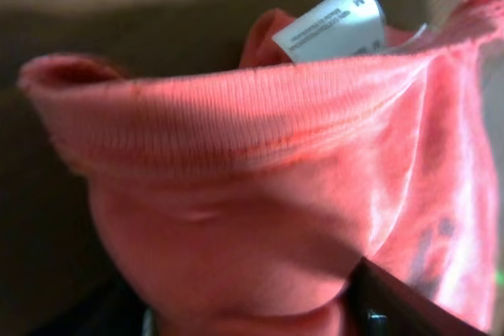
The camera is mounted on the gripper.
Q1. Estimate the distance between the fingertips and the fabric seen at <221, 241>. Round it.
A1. 3 cm, roughly.

